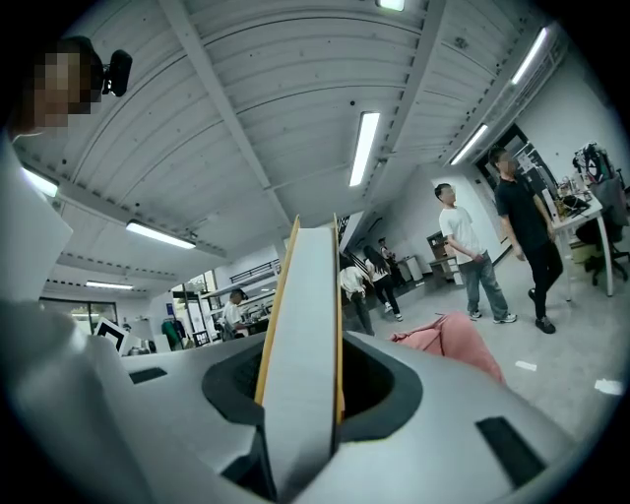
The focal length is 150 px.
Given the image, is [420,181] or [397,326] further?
[420,181]

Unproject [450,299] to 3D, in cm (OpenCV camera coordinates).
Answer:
(254.9, 79.7, 216.4)

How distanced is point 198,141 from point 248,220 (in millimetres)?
1728

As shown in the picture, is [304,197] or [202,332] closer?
[304,197]

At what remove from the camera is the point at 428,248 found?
3.333 meters

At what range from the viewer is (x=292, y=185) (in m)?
2.330

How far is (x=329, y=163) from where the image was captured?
2.122 meters

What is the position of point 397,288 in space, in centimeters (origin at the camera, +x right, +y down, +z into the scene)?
(237.6, 91.0, 392.6)

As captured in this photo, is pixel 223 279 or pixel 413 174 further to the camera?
pixel 223 279

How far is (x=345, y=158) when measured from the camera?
2.114 meters

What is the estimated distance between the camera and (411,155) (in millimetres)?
2376

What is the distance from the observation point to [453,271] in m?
2.486

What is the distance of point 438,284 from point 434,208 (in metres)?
1.869

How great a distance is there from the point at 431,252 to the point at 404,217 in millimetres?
1270

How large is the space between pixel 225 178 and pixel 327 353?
7.391 ft

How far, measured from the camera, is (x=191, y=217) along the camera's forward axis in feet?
6.347

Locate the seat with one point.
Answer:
(448, 339)

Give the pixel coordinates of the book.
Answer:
(305, 324)

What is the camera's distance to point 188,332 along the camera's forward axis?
4.057 m
